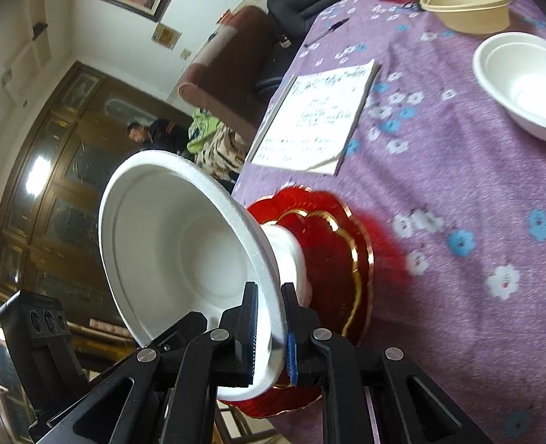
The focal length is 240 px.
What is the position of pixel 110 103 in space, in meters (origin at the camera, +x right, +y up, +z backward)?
(-2.064, 1.568, -2.232)

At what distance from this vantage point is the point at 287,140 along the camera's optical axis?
317mm

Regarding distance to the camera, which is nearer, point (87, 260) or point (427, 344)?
point (427, 344)

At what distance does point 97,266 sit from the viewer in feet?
7.463

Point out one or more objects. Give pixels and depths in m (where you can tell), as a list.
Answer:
- written notepad (318, 124): 0.283 m
- beige bowl (464, 5)
- white bowl (528, 86)

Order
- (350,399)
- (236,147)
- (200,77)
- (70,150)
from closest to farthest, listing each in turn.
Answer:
(350,399) < (200,77) < (236,147) < (70,150)

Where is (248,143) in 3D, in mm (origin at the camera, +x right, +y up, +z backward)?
(-158, 517, -1496)

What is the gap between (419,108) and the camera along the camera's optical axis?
180 millimetres

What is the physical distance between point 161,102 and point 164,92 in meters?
0.142

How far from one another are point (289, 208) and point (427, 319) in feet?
0.499

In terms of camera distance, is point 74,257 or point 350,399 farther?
point 74,257

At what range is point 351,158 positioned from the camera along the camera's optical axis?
224 millimetres

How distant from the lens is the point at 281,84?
420 millimetres

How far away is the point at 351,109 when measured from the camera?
246 millimetres

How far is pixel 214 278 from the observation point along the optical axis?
6.39 inches

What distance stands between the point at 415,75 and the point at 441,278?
0.718ft

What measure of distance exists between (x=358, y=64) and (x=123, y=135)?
303.6 centimetres

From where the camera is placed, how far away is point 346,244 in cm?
16.2
